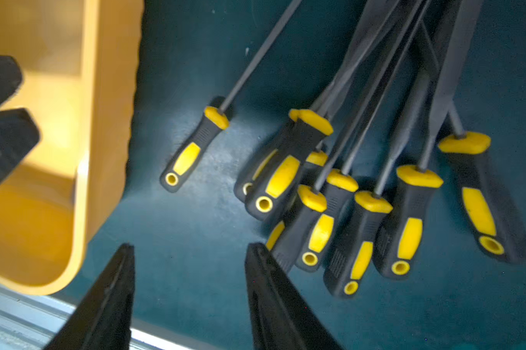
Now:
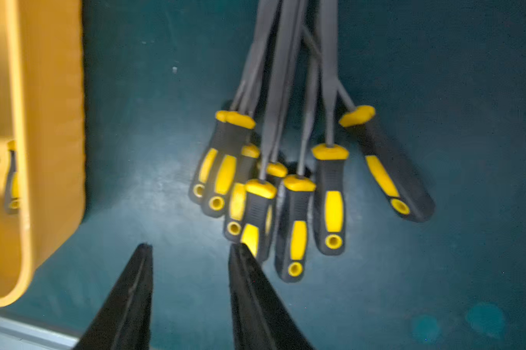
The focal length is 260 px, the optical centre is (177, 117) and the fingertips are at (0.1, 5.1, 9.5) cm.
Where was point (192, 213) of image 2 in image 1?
[235, 210]
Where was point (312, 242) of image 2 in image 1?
[372, 263]
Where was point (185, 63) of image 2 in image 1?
[261, 46]
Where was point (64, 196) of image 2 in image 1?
[111, 178]
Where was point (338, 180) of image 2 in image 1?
[423, 206]
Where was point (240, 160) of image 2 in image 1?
[302, 165]
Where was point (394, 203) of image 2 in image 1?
[484, 240]
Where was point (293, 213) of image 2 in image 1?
[363, 233]
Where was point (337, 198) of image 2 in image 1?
[418, 226]
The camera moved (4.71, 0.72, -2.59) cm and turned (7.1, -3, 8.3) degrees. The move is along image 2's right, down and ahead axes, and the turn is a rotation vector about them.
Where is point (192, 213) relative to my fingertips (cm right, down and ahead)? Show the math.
In image 1: (235, 210)
Lens distortion: small
With the camera's turn undone = (235, 210) rotated by (-7.1, 3, -8.3) degrees = (269, 239)
Disparity in x = 269 - 192 = 77 px
Pixels from centre = 269 - 177 = 92 px
Depth = (focal length × move right - pixels from centre × move ahead) / disparity = (260 × 4.71 - 92 × (-2.59)) / 77 = (1224.6 - (-238.28)) / 77 = 1462.88 / 77 = 19.0 cm
Right of the camera ≈ 1.1 cm
Down from the camera ≈ 6.6 cm
From the fingertips = (right, down, depth) - fingertips = (1.1, 6.6, 19.0) - (0.1, 5.1, 9.5) = (1.0, 1.5, 9.5) cm
Would closing now pinch that exact spot? no
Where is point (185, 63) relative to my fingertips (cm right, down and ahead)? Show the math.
In image 1: (261, 46)
Lens distortion: small
With the camera's turn undone = (261, 46) rotated by (-7.1, 3, -8.3) degrees = (265, 67)
Disparity in x = 265 - 185 = 80 px
Pixels from centre = 265 - 177 = 88 px
Depth = (focal length × move right - pixels from centre × move ahead) / disparity = (260 × 4.71 - 88 × (-2.59)) / 80 = (1224.6 - (-227.92)) / 80 = 1452.52 / 80 = 18.2 cm
Right of the camera ≈ 0.6 cm
Down from the camera ≈ -3.5 cm
From the fingertips = (right, down, depth) - fingertips = (0.6, -3.5, 18.2) - (0.1, 5.1, 9.5) = (0.5, -8.6, 8.7) cm
Would closing now pinch that exact spot? no
